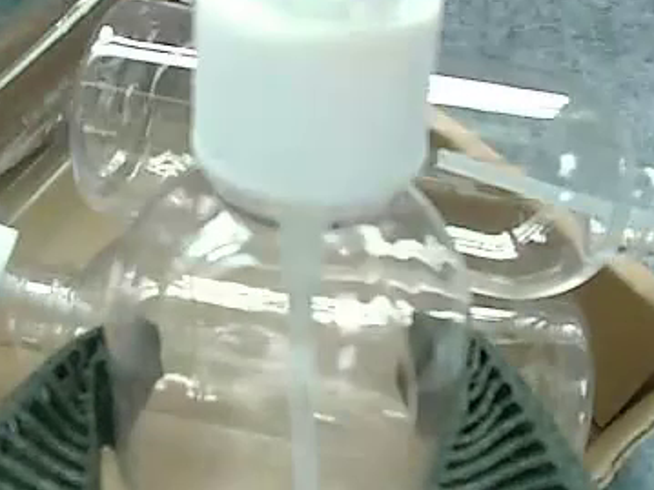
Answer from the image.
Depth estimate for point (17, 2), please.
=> 25.0 cm
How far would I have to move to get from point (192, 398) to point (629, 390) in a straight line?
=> 10.9 cm
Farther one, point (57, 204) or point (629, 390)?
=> point (57, 204)
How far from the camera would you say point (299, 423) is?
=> 9.6 cm
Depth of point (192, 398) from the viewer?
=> 9.9 cm
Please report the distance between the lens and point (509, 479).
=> 9.4 cm
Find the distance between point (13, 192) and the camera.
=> 20.4 cm
